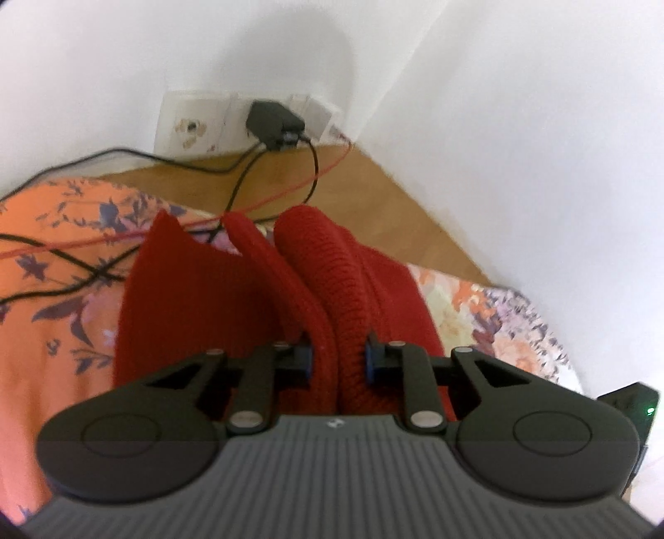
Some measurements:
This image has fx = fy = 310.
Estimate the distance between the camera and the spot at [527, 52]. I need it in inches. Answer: 14.1 in or so.
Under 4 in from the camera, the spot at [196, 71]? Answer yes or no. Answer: no
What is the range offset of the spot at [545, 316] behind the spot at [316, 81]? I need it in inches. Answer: 3.2 in behind.
